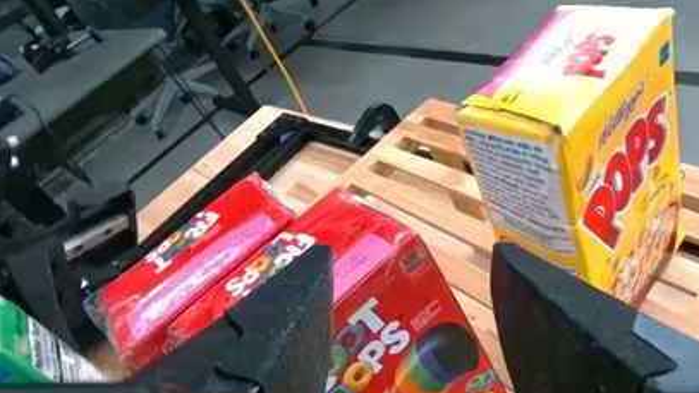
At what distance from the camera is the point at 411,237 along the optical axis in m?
0.16

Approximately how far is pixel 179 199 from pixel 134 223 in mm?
463

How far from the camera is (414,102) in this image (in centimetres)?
239.5

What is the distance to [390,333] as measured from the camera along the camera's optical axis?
165 millimetres

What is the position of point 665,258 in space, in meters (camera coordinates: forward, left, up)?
(0.246, -0.142, -0.028)

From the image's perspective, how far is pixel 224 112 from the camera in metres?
3.06

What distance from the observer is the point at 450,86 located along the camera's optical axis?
2.37 meters

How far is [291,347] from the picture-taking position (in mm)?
70

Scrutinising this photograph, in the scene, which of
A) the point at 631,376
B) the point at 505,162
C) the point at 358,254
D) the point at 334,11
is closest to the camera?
the point at 631,376

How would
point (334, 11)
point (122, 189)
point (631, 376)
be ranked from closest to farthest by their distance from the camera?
point (631, 376) < point (122, 189) < point (334, 11)

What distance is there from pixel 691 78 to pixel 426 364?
201.8 centimetres

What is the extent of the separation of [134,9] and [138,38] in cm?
221.5

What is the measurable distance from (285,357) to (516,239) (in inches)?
6.46

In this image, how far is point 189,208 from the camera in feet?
2.54

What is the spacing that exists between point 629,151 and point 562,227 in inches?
1.51

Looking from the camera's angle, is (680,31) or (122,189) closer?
(122,189)

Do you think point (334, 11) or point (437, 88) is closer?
point (437, 88)

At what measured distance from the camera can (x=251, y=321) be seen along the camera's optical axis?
0.07 metres

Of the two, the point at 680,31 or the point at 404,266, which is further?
the point at 680,31

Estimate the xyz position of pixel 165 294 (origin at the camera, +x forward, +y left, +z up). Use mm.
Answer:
(179, 58, -31)

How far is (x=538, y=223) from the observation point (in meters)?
0.20

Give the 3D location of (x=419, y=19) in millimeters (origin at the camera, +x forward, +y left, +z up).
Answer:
(2974, -386, 966)

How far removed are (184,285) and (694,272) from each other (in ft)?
0.70
